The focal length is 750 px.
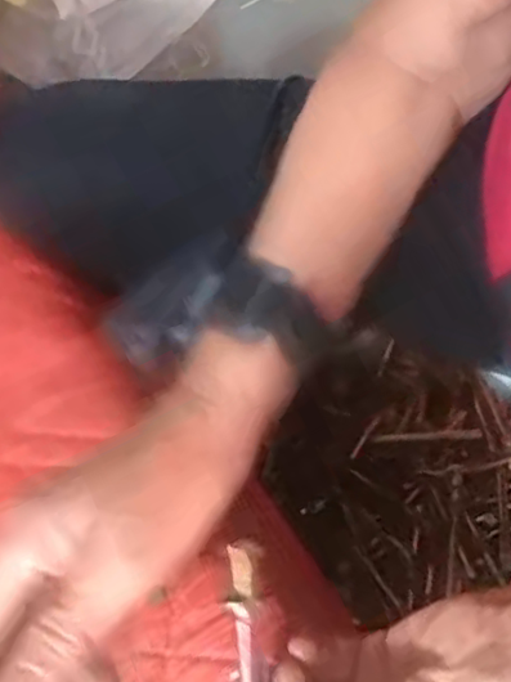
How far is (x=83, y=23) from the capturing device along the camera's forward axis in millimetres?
1076

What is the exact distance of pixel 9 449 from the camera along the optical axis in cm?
44.1

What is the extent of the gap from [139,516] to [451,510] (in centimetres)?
43.2

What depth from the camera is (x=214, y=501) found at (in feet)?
0.959

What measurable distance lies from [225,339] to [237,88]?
20.4cm

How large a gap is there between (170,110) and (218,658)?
0.288m

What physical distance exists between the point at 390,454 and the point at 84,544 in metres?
0.454

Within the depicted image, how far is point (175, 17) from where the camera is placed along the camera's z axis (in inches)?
42.13

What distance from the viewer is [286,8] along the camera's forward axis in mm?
1040

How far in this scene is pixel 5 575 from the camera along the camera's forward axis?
11.30 inches

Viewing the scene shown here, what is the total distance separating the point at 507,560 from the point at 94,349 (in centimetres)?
38.1

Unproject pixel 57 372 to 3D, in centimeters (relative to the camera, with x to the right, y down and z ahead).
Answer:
(-10.6, 1.4, 44.5)

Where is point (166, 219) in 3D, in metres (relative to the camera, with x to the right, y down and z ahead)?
(-0.052, -0.074, 0.455)

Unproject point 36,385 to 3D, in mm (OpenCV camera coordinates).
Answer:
(-117, 21, 447)

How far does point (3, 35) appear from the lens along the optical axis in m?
1.063

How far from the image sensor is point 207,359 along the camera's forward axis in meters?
0.314

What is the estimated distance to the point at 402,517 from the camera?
0.677m

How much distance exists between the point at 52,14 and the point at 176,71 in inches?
7.73
